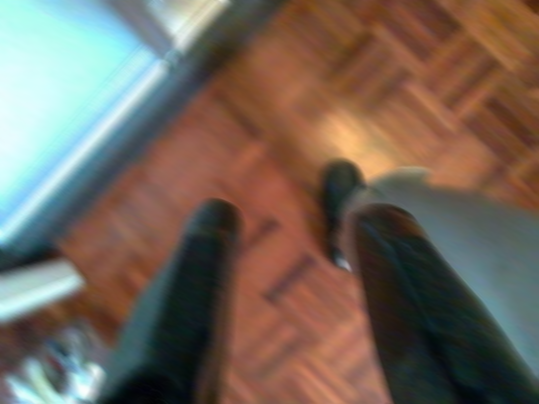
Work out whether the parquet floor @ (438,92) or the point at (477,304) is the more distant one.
Farther: the parquet floor @ (438,92)
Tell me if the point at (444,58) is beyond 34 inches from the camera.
No
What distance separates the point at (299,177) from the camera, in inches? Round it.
Depth: 26 inches.
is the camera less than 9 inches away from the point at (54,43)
No
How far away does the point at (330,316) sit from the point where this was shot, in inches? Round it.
I'd estimate 26 inches.
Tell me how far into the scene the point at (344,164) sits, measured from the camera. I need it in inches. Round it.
Maybe 25 inches.
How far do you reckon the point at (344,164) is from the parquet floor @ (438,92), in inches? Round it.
I'd say 9 inches.
